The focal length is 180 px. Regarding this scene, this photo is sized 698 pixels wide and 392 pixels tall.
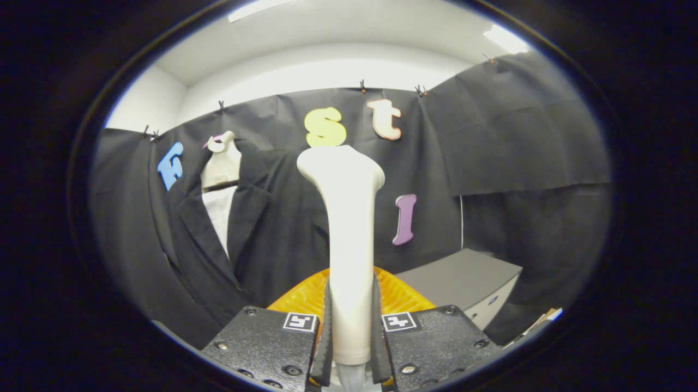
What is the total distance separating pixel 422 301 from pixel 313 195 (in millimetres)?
271

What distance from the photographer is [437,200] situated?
2.988 ft

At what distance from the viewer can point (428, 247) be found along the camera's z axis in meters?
0.93

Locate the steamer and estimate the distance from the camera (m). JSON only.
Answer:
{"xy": [349, 239], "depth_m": 0.123}

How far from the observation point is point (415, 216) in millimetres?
902

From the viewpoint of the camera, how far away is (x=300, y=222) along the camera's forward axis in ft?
0.98

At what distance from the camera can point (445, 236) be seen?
934 millimetres

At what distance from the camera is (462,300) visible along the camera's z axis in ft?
1.05

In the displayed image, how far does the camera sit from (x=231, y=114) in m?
0.62

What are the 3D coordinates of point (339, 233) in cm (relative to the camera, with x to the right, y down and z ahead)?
(-1.1, 2.9, 12.7)

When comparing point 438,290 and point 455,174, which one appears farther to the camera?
point 455,174

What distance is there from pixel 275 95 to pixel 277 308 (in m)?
0.98

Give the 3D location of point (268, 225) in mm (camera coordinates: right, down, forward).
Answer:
(-149, 52, 278)

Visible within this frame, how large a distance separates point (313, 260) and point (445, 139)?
943mm

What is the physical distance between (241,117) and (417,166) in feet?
3.17

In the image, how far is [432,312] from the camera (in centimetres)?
6.1

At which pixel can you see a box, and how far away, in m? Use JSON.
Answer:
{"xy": [463, 280], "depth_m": 0.413}

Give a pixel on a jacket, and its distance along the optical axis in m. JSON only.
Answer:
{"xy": [218, 250], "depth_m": 0.238}

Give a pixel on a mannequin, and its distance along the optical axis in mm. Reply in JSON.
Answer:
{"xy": [221, 163], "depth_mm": 273}

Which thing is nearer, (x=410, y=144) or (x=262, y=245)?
(x=262, y=245)

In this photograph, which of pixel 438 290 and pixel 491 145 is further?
pixel 491 145
